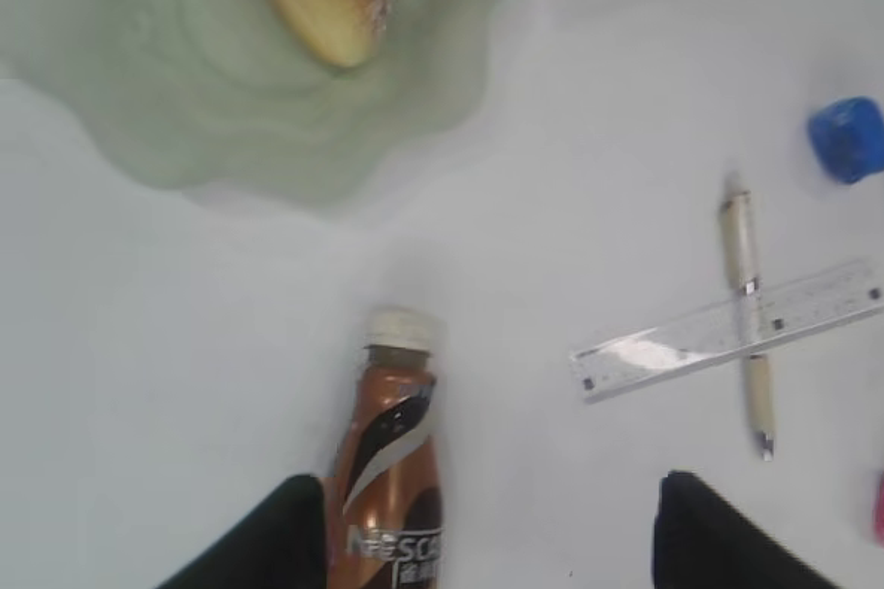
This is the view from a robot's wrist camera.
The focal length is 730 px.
[request] Straight-line distance, gripper fingertips to the Nescafe coffee bottle @ (385, 522), in mm?
[reply] I'd put it at 198 mm.
[request] how far ahead along the gripper direction is the white cap @ (406, 328)
In mm, please.
[reply] That'd be 206 mm.
[request] distance left right from fingers to the white cap @ (406, 328), in mm?
[reply] Close to 36 mm left.
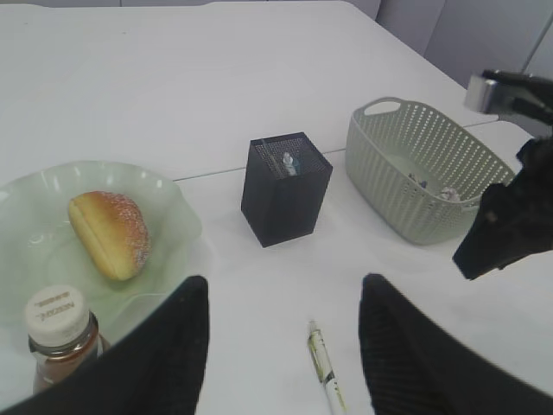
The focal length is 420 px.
[request] Straight-line distance, gripper fingertips to the bottle @ (66, 341), in mm?
[reply] I'd put it at 179 mm.
[request] how far ahead along the gripper direction is the black pen holder @ (289, 172)
In mm, please.
[reply] That'd be 322 mm.
[request] distance left right from fingers to the black pen holder @ (289, 172), in mm?
[reply] Close to 8 mm right.
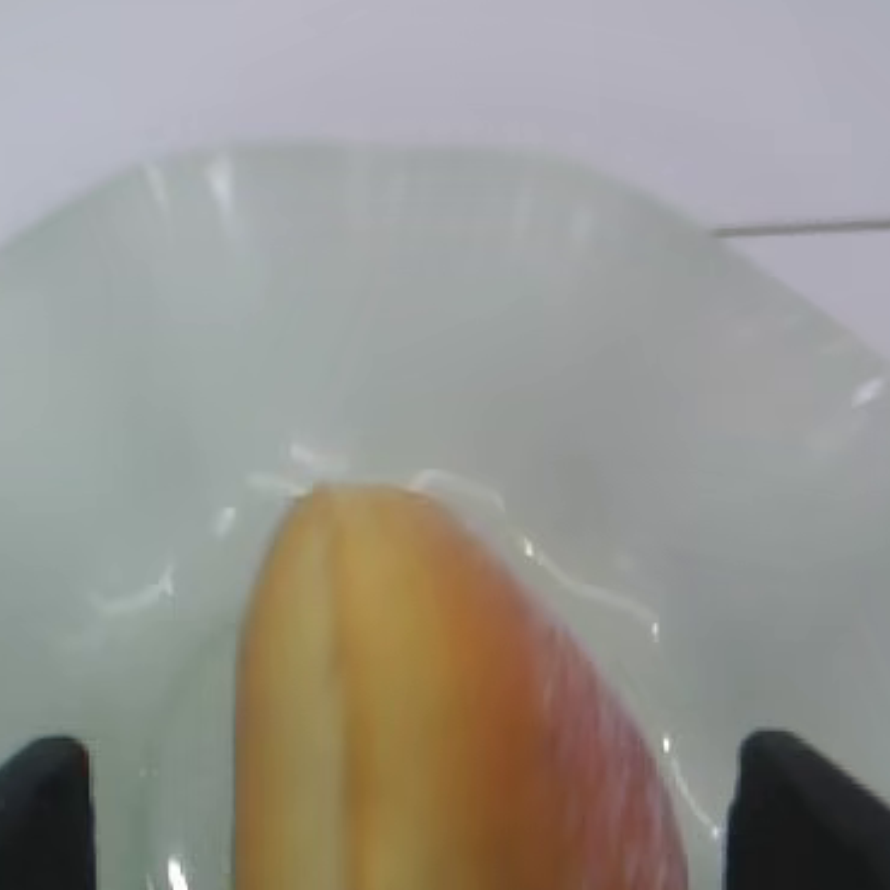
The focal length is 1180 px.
[request] Straight-line distance, gripper fingertips to the plate @ (1, 532), in mm?
[reply] I'd put it at 129 mm.
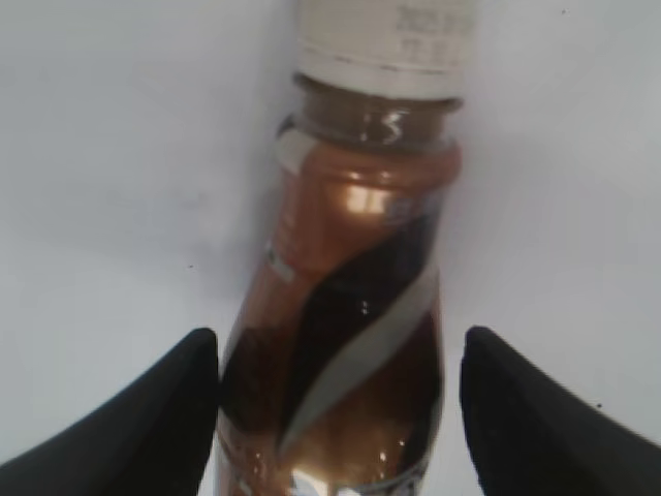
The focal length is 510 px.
[request] Straight-line distance, gripper fingertips to the white cap @ (390, 49), in mm?
[reply] I'd put it at 74 mm.
